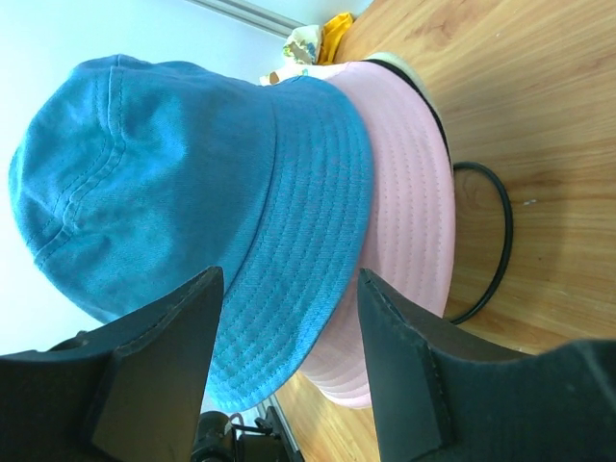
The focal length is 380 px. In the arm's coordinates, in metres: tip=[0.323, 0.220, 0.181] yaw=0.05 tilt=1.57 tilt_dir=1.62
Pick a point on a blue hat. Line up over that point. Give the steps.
Blue hat: at (155, 173)
Where the gripper would land: (588, 343)
Offset right in the picture ~ -0.012 m
Offset up in the picture ~ 0.048 m
Picture right, in the arm's axes = (cos(yaw), sin(yaw)) = (cos(0.05), sin(0.05)) = (0.999, 0.050)
Picture up, in the arm's axes = (-sin(yaw), cos(yaw)) = (-0.050, 0.999)
Move = offset right * picture right + offset up * picture up = -0.012 * (0.999, 0.050) + 0.048 * (-0.050, 0.999) = (-0.014, 0.047) m
New position = tip + move = (0.323, 0.220) + (-0.014, 0.047) = (0.309, 0.267) m
Distance to move = sqrt((-0.014)**2 + 0.047**2) = 0.049 m
Already lined up (within 0.02 m)? 0.049 >= 0.02, so no
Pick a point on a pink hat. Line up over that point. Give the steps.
Pink hat: at (407, 249)
Where the gripper would land: (588, 343)
Offset right in the picture ~ 0.003 m
Offset up in the picture ~ 0.029 m
Picture right, in the arm's axes = (cos(yaw), sin(yaw)) = (cos(0.05), sin(0.05)) = (0.999, 0.050)
Picture up, in the arm's axes = (-sin(yaw), cos(yaw)) = (-0.050, 0.999)
Move = offset right * picture right + offset up * picture up = 0.003 * (0.999, 0.050) + 0.029 * (-0.050, 0.999) = (0.002, 0.029) m
New position = tip + move = (0.323, 0.220) + (0.002, 0.029) = (0.325, 0.249) m
Distance to move = sqrt(0.002**2 + 0.029**2) = 0.029 m
Already lined up (within 0.02 m)? 0.029 >= 0.02, so no
